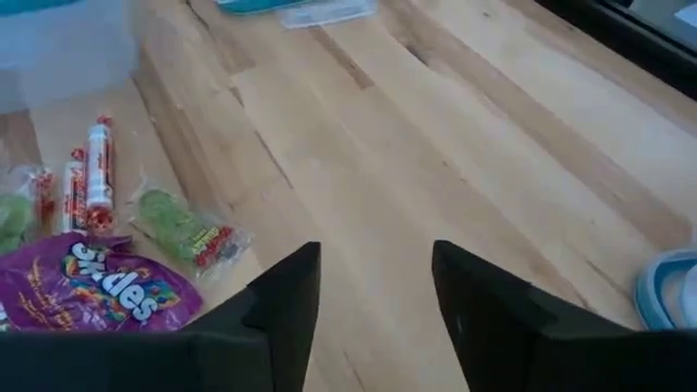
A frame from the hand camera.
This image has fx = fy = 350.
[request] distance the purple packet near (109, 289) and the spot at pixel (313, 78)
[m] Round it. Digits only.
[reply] 0.18
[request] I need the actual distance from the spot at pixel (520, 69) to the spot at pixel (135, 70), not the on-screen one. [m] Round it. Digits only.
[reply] 0.29
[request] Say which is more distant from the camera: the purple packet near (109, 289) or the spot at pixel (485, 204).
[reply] spot at pixel (485, 204)
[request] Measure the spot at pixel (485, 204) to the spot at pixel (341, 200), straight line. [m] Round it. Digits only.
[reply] 0.08
